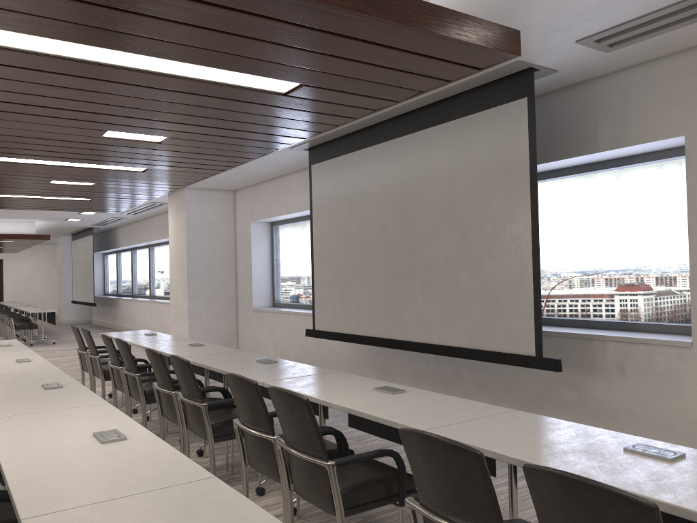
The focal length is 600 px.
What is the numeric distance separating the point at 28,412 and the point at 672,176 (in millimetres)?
4646

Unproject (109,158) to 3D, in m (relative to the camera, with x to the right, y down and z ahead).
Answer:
(-2.00, -0.87, 5.06)

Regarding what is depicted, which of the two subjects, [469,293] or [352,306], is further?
[352,306]

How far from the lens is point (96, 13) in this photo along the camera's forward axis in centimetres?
231

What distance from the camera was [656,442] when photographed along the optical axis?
227cm

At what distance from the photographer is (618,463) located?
204 centimetres

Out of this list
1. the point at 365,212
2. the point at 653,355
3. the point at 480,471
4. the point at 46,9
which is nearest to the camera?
the point at 480,471

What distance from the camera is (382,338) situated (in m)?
5.97

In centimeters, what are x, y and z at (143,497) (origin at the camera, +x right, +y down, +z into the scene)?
(-62, 72, 184)

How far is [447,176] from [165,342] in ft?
10.9

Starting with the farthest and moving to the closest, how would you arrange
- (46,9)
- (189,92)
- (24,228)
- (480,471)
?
(24,228) > (189,92) > (46,9) > (480,471)

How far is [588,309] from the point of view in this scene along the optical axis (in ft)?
17.3

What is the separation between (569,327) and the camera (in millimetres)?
5376

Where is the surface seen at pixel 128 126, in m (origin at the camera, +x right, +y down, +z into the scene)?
(-1.46, -0.90, 4.01)

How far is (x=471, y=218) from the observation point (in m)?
4.97

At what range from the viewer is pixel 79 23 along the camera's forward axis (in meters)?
2.39

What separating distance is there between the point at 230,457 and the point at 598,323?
3259mm

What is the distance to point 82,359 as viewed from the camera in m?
6.96

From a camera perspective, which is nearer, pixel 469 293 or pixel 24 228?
pixel 469 293

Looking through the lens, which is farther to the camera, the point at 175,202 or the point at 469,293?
the point at 175,202

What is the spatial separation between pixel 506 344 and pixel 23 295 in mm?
23202

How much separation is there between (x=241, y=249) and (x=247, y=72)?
7.38 m

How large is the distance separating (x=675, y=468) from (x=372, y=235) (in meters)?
4.31
